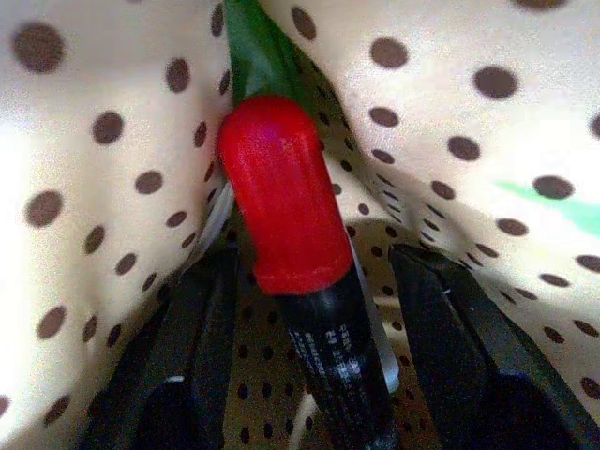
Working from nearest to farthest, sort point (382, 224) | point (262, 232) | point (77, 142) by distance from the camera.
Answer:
point (77, 142) < point (262, 232) < point (382, 224)

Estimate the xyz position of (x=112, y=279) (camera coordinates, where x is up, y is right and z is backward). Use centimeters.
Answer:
(-1.0, -3.2, -6.4)

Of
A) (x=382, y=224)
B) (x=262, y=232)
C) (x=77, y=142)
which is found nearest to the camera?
(x=77, y=142)

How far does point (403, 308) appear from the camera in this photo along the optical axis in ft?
0.324

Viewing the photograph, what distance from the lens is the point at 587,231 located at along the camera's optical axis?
60 mm

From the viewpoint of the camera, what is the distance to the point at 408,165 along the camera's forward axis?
2.79 inches

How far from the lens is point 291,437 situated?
115 mm

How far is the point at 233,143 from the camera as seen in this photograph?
7.0cm

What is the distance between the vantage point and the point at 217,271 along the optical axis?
0.278 ft

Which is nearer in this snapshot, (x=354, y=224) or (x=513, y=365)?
(x=513, y=365)

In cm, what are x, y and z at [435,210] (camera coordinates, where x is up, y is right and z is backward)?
(0.3, 3.0, -7.8)

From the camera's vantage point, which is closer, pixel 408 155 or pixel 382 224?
pixel 408 155

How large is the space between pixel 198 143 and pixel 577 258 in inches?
2.78

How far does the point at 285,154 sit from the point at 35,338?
50 mm

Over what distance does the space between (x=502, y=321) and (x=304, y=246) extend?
0.134ft

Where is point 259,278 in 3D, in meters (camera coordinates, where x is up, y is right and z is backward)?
(-0.012, -0.008, -0.081)

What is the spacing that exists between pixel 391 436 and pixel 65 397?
0.084m

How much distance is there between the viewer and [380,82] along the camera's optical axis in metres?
0.060

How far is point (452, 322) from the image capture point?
73 mm

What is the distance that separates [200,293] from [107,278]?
1.9cm

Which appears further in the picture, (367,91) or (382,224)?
(382,224)

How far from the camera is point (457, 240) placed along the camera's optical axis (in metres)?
0.081

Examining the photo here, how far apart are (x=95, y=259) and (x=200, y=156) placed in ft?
0.084
